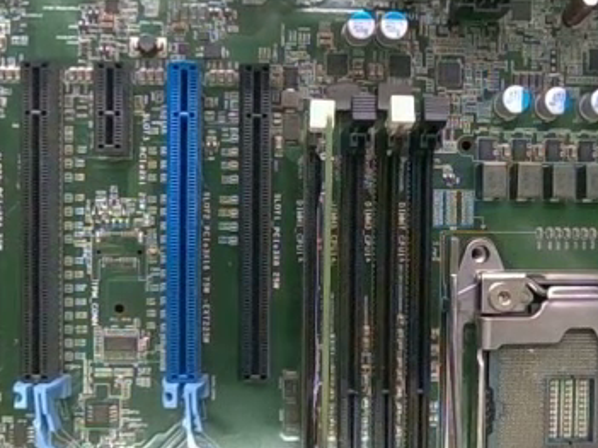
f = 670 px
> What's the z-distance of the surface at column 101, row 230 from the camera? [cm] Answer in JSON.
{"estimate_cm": 19.6}
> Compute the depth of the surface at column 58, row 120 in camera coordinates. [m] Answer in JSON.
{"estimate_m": 0.195}
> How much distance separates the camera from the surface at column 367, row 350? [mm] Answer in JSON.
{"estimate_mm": 198}
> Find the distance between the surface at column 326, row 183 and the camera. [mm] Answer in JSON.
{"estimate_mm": 193}
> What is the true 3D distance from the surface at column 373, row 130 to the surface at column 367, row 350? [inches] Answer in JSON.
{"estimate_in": 2.5}
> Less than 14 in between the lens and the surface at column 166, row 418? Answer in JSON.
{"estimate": true}
